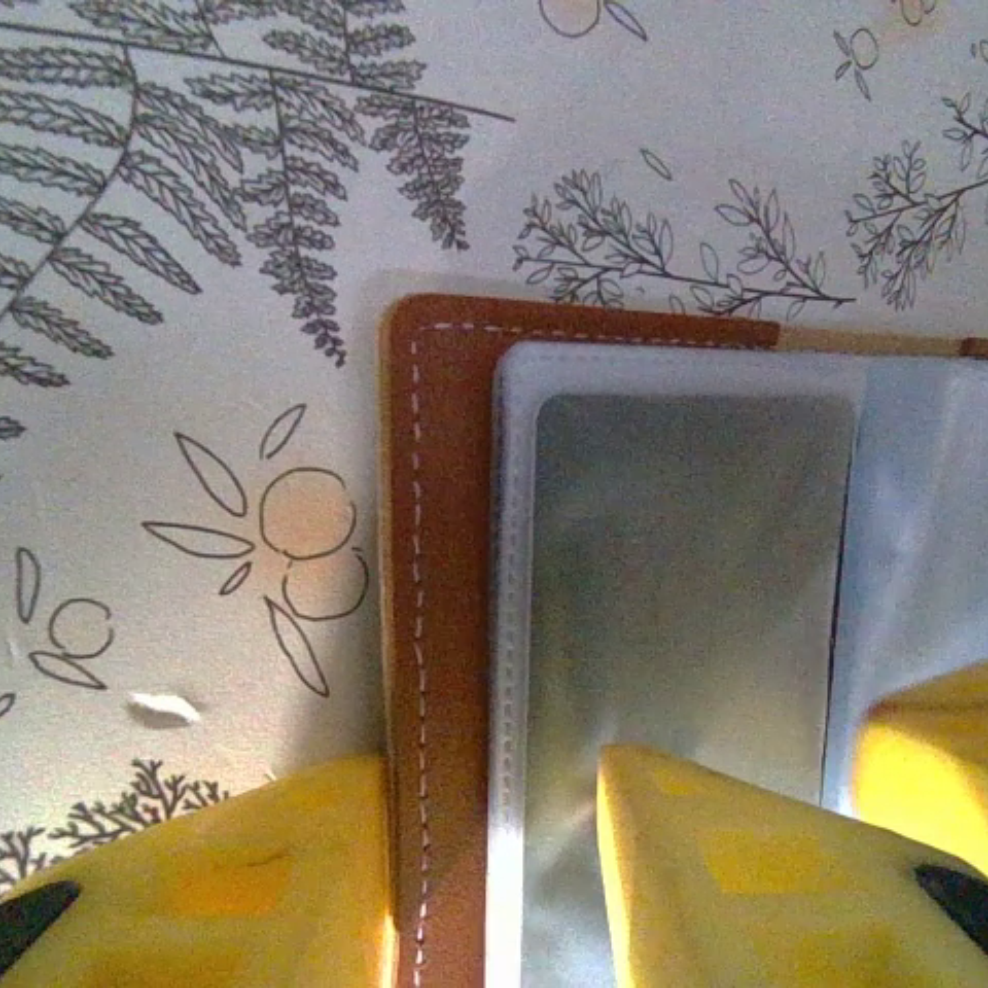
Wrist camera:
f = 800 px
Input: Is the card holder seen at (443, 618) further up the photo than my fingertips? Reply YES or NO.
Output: YES.
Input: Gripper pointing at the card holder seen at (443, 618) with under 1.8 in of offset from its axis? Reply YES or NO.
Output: YES
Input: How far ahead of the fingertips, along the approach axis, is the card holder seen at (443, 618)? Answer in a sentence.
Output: Along where the gripper points, the separation between its tips and the card holder seen at (443, 618) is 0.3 in.
